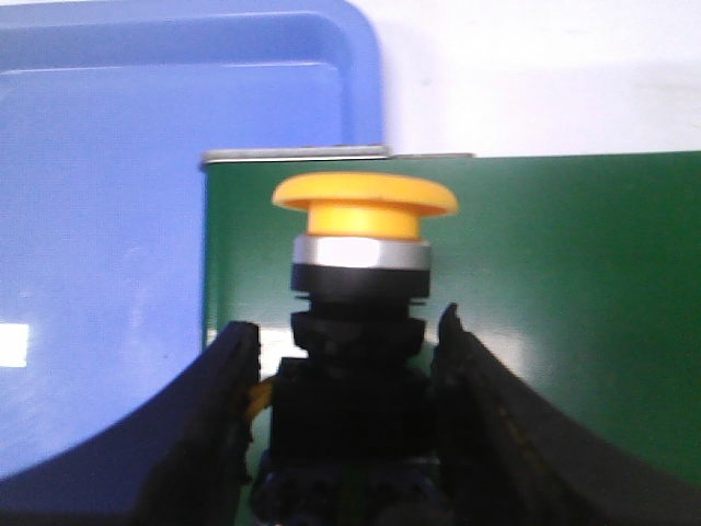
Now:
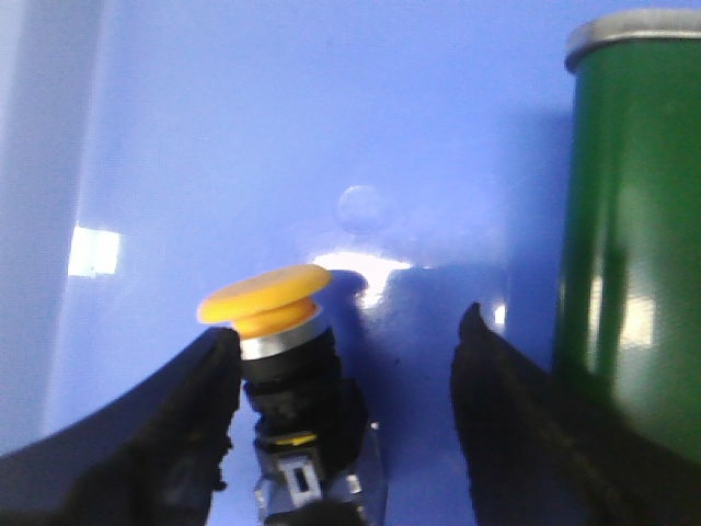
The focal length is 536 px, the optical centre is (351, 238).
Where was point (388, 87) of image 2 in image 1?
[157, 180]
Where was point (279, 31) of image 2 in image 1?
[87, 148]
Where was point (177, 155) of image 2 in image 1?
[18, 233]
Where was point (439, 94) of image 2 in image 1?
[189, 183]
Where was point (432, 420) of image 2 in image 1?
hidden
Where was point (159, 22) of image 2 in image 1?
[6, 145]
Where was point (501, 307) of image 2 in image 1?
hidden
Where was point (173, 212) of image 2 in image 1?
[15, 271]
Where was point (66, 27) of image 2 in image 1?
out of view
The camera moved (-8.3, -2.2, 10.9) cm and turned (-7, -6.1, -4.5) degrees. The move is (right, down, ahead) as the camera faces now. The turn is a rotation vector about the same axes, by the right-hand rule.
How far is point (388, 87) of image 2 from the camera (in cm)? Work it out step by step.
Match in image 1: (157, 180)
Lens distortion: small
Without the rotation = (157, 180) rotated by (7, 6.1, 4.5) degrees = (223, 103)
Parallax in x = 223 − 388 = -165 px
Pixels from centre = 223 − 351 = -128 px
Depth = (focal length × move right − pixels from centre × move ahead) ÷ parallax = (536 × (-8.3) − (-128) × 10.9) ÷ (-165) = (-4448.8 − (-1395.2)) ÷ (-165) = -3053.6 ÷ (-165) = 18.5 cm
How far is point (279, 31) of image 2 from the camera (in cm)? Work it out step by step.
Match in image 1: (87, 148)
Lens distortion: small
Without the rotation = (87, 148) rotated by (7, 6.1, 4.5) degrees = (158, 66)
Parallax in x = 158 − 279 = -121 px
Pixels from centre = 158 − 351 = -193 px
Depth = (focal length × move right − pixels from centre × move ahead) ÷ parallax = (536 × (-8.3) − (-193) × 10.9) ÷ (-121) = (-4448.8 − (-2103.7)) ÷ (-121) = -2345.1 ÷ (-121) = 19.4 cm
